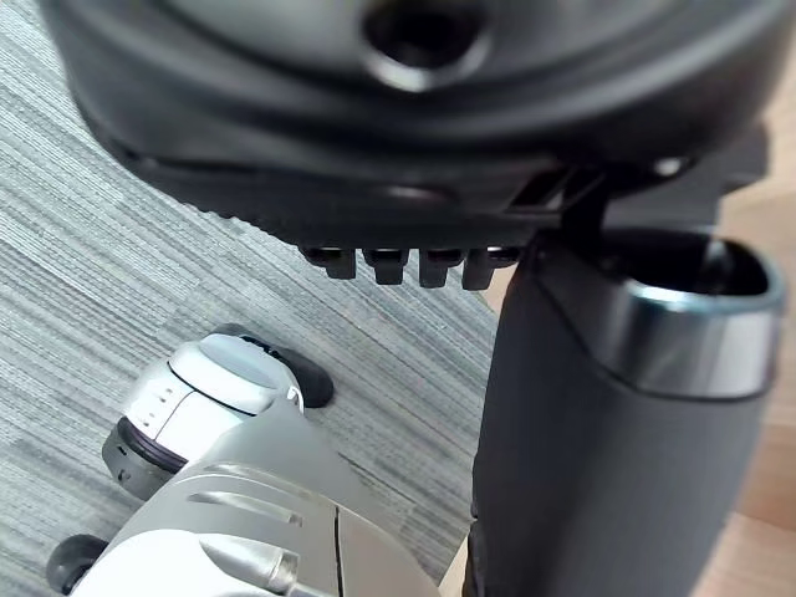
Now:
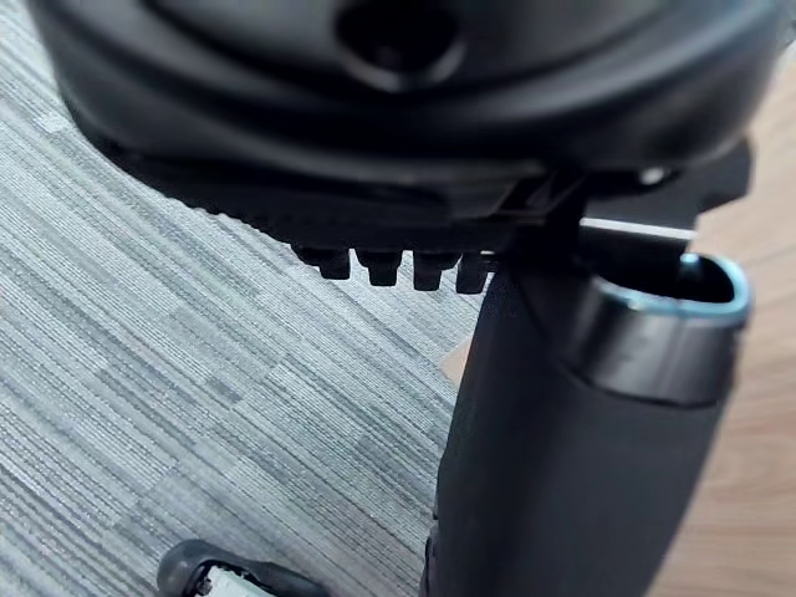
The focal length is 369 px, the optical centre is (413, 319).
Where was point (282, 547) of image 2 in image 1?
[293, 343]
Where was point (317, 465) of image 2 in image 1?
[315, 287]
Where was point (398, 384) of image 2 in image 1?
hidden
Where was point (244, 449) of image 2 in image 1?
[254, 272]
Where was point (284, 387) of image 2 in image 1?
hidden
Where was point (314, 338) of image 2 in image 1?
hidden
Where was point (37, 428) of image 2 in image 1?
[83, 250]
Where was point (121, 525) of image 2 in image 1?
[169, 323]
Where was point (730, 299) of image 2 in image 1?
on the gripper
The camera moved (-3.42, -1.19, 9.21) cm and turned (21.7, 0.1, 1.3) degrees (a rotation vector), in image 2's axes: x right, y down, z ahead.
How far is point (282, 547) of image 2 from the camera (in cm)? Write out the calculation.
Match in image 1: (293, 343)
Lens distortion: small
Without the rotation = (293, 343) rotated by (-21.7, -0.1, -1.3) degrees = (282, 498)
Shift in y = 498 - 547 = -49 px
Pixels from centre = 498 - 319 = 179 px
Depth = (focal length * move down - pixels from centre * move ahead) / shift = (369 * (-1.19) - 179 * 9.21) / (-49) = (-439.11 - 1648.59) / (-49) = -2087.7 / (-49) = 42.6 cm
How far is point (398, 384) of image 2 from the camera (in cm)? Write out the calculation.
Match in image 1: hidden, so can't triangulate
Depth by eye ≈ 54.9 cm
